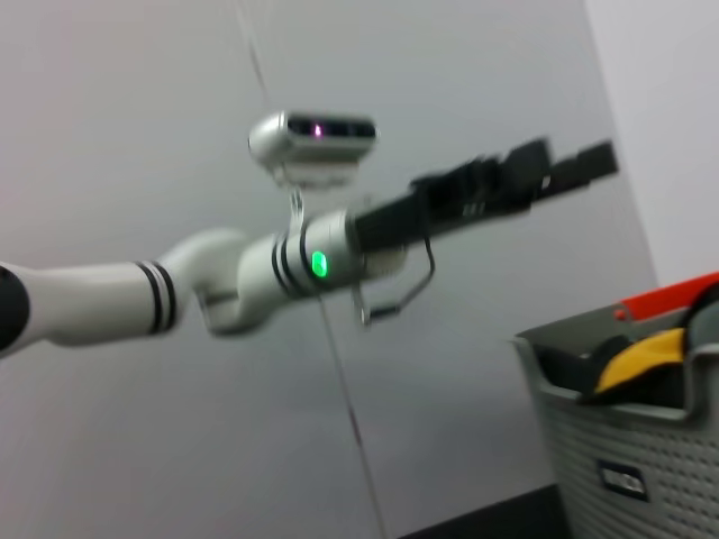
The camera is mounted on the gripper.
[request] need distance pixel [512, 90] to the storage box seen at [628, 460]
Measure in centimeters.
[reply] 48.8 cm.
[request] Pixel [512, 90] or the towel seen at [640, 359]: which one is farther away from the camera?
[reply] Pixel [512, 90].
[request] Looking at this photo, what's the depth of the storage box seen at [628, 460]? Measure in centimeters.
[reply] 42.2 cm.
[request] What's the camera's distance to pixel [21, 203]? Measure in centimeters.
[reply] 66.8 cm.
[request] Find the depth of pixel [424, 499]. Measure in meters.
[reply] 0.746 m.
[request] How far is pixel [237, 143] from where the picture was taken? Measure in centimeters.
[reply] 71.6 cm.
